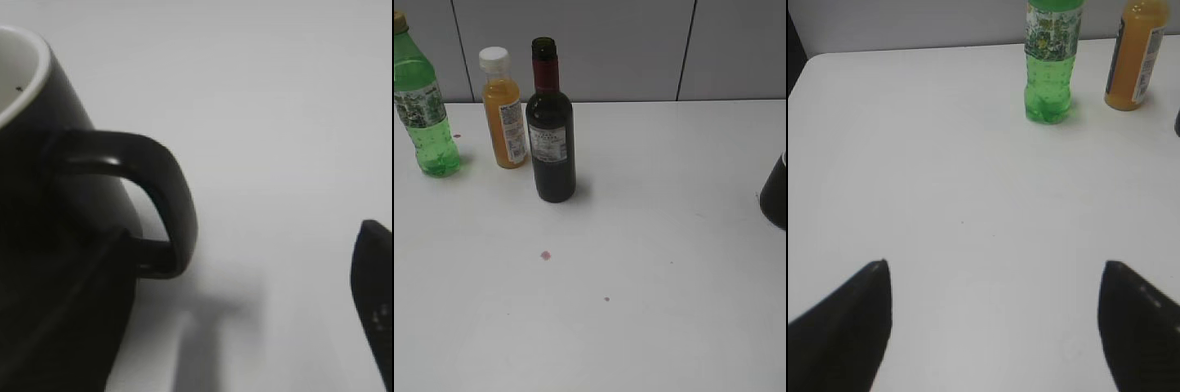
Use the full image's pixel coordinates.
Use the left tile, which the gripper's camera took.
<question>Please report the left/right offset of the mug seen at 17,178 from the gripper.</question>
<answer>Left 5.3 cm.</answer>
